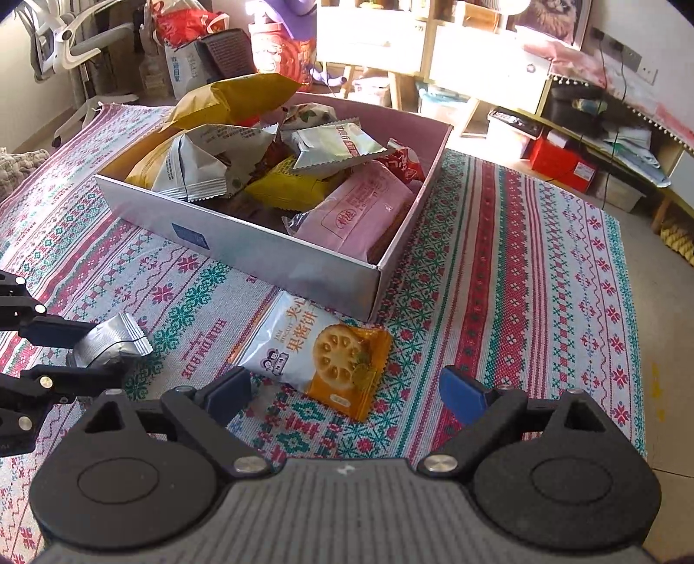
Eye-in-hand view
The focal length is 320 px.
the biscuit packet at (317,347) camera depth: 6.1 inches
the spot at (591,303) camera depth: 7.7 inches
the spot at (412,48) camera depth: 31.1 inches
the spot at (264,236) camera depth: 6.2 inches
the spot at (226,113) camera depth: 7.5 inches
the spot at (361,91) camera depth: 40.4 inches
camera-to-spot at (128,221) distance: 9.0 inches
